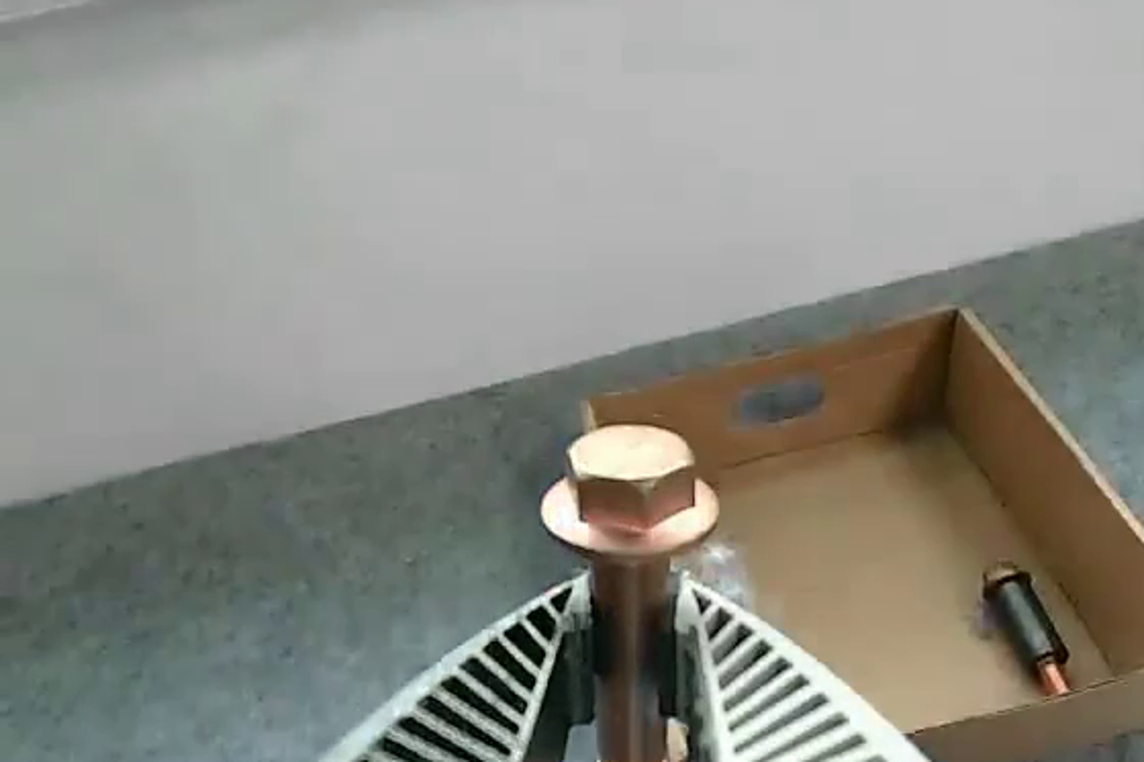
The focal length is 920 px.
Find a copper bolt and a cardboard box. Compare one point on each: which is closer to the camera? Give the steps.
Copper bolt: pixel (634, 505), depth ≈ 10.9 cm
Cardboard box: pixel (883, 464), depth ≈ 45.6 cm
Comparison: 10.9 < 45.6
Closer to the camera: copper bolt
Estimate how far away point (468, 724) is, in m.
0.099
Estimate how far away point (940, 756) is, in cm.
30.8
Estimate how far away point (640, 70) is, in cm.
43.6
